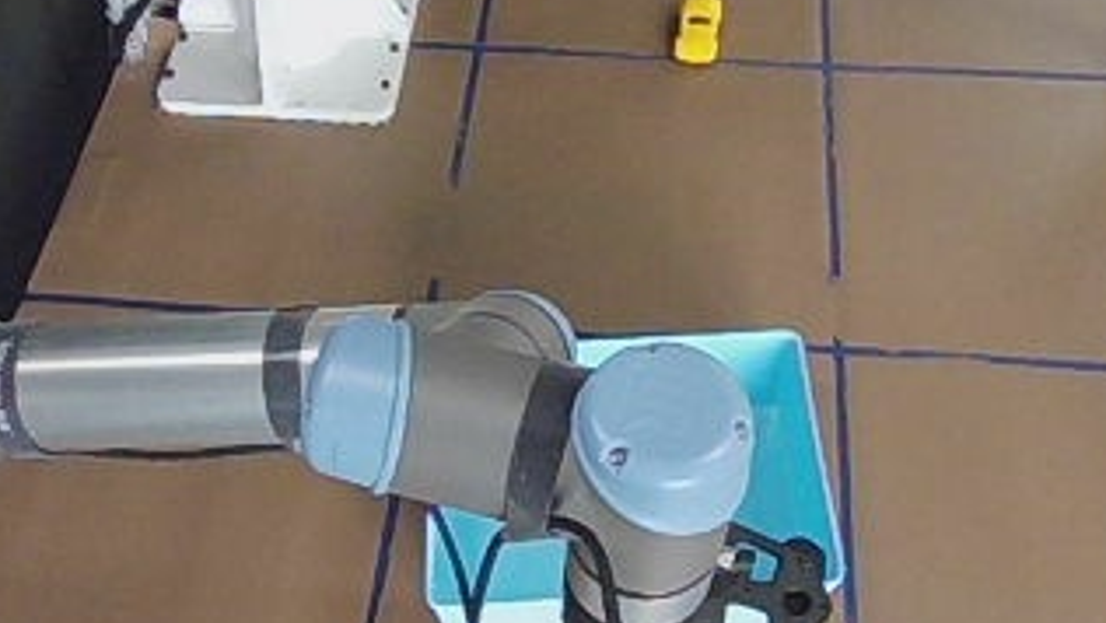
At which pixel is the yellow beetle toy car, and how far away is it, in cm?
(701, 12), 146.4 cm
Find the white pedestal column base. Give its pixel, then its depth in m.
(281, 5), 1.371 m
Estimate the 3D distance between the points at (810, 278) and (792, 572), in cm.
66.9
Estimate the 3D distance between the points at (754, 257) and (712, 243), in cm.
4.5
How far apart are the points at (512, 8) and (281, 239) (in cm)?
42.1
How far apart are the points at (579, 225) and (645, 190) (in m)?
0.087
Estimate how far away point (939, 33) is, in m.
1.503
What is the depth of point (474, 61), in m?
1.470
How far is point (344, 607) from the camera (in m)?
1.086
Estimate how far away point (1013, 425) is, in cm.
118.9
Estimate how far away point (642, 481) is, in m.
0.516
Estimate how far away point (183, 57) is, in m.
1.451
